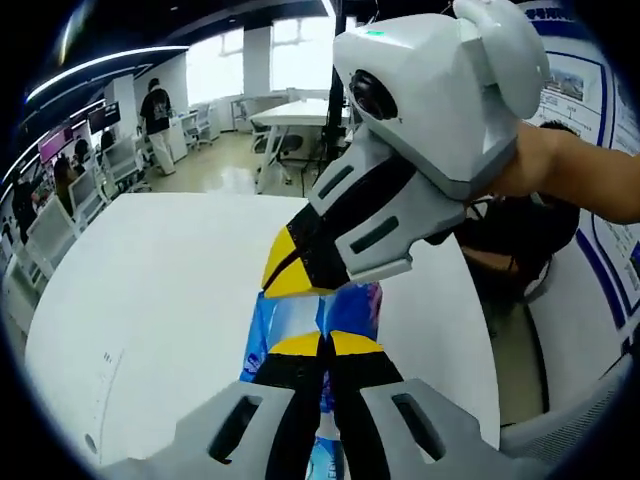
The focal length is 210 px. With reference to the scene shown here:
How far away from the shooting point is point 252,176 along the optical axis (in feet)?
7.720

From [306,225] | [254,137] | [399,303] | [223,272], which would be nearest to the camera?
[306,225]

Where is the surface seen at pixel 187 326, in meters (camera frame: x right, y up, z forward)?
(-0.203, -0.129, 0.238)

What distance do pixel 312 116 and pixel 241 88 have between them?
11.226ft

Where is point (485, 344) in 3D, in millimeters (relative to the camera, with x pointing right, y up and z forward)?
(240, -162, 223)

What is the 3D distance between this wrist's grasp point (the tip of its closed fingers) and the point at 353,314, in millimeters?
19

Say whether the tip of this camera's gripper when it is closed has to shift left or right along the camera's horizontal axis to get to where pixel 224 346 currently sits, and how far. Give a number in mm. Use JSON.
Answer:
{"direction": "left", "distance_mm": 131}

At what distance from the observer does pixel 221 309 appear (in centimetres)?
26.7

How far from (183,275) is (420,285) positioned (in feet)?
1.322

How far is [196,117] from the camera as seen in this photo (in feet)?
9.998

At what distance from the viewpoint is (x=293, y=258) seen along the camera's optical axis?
12.8 cm

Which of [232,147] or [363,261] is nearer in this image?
[363,261]

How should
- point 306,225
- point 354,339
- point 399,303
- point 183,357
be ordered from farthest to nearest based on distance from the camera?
point 399,303 → point 183,357 → point 306,225 → point 354,339

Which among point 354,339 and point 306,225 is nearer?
point 354,339

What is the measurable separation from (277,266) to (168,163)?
3.591 meters

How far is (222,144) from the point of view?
3473 millimetres

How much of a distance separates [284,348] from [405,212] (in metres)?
0.082

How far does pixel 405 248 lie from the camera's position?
8.8cm

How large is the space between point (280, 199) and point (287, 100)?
12.649ft

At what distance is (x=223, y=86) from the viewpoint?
338.6cm

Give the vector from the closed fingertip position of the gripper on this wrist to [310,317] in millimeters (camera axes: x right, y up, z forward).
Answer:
(-8, 1, 1)

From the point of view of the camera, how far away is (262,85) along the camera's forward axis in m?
3.442

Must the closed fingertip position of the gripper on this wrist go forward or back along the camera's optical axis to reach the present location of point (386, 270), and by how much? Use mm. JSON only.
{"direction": "back", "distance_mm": 30}

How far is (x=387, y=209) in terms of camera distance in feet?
0.311

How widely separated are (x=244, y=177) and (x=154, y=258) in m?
2.236

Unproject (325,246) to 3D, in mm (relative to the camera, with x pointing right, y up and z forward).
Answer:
(-1, -5, 115)
